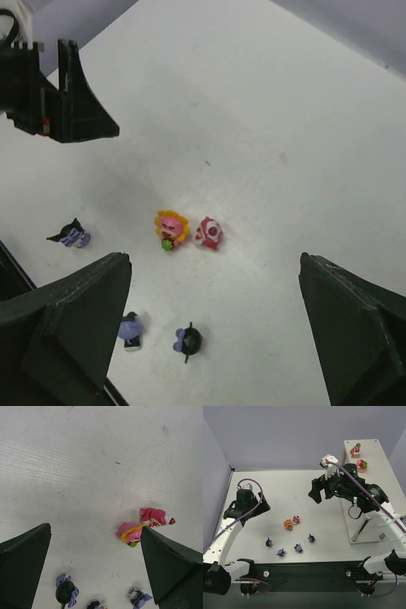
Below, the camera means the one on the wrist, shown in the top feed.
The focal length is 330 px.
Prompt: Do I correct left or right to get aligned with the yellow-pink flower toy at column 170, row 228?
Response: Left

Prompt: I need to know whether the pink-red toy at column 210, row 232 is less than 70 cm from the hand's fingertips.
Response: Yes

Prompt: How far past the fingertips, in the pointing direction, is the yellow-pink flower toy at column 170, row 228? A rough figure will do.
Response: 0.21 m

